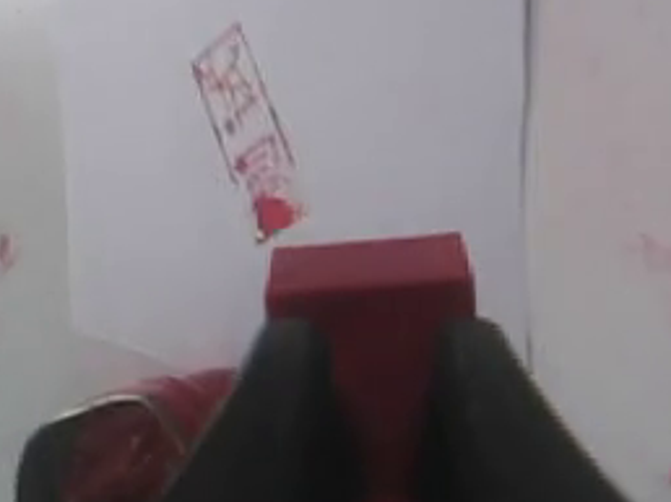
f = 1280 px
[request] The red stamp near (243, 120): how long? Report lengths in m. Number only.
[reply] 0.038
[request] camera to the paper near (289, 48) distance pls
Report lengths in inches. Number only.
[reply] 8.8
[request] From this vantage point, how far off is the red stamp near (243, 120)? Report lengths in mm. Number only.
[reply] 237
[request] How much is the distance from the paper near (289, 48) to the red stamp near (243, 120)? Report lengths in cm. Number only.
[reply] 2.1
